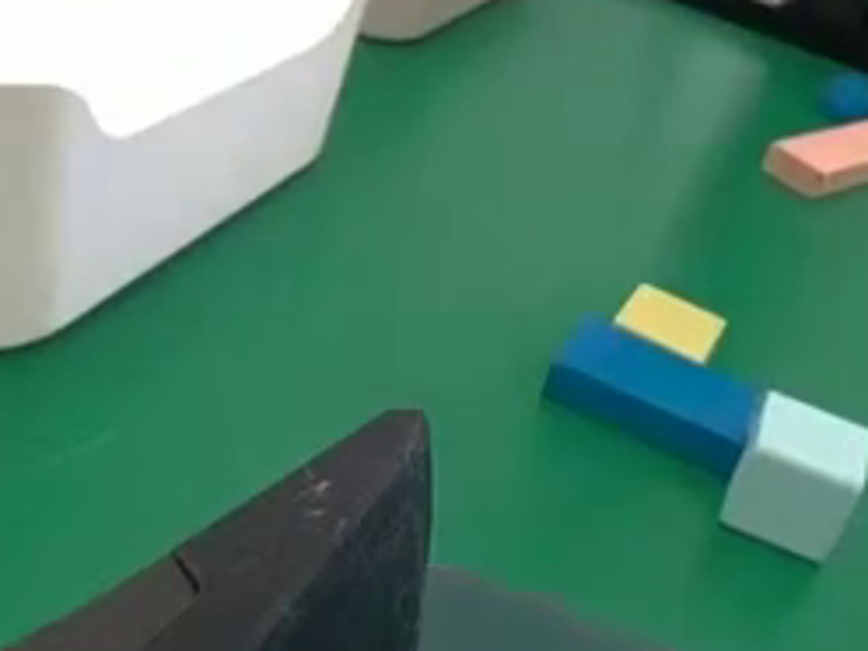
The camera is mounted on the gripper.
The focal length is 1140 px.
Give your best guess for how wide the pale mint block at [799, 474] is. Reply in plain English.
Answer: Maybe 0.031m.
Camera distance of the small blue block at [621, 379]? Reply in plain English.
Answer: Close to 0.330m.
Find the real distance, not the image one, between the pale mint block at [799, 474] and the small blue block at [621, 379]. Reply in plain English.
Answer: That's roughly 0.060m.
